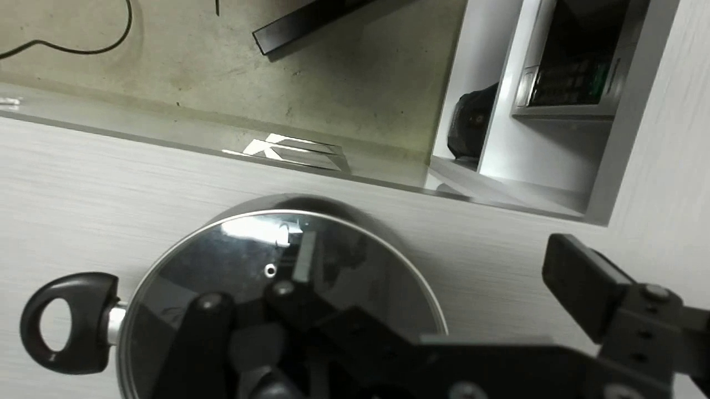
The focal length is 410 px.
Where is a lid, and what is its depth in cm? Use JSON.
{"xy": [228, 259], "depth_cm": 28.1}
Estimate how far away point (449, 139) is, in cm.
110.5
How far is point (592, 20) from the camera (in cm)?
57.1
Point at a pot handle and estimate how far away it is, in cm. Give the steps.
Position in the image: (85, 288)
Endpoints: (58, 372), (75, 274)
Span in pixels = sqrt((75 - 58)^2 + (372 - 274)^2) = 99 px
Physical span: about 8.3 cm
Distance from the camera = focal length * physical span / span in pixels = 410 * 8.3 / 99 = 34.4 cm
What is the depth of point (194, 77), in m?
1.170
